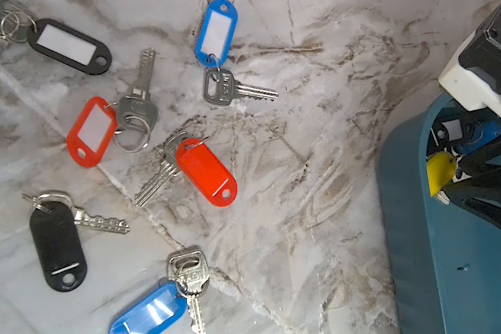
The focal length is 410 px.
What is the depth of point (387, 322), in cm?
29.8
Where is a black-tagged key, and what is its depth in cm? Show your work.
Pixel: (52, 219)
Endpoints: (47, 202), (69, 290)
Apparent size = √((69 - 47)² + (290 - 202)²) = 91 px
True size ≈ 4.8 cm
Distance from the camera = focal length · true size / apparent size = 410 · 4.8 / 91 = 21.6 cm
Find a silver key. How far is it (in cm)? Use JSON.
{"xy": [220, 86], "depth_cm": 27.9}
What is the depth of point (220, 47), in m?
0.281
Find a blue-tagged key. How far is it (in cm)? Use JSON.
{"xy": [159, 311], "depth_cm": 24.7}
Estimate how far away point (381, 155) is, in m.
0.301
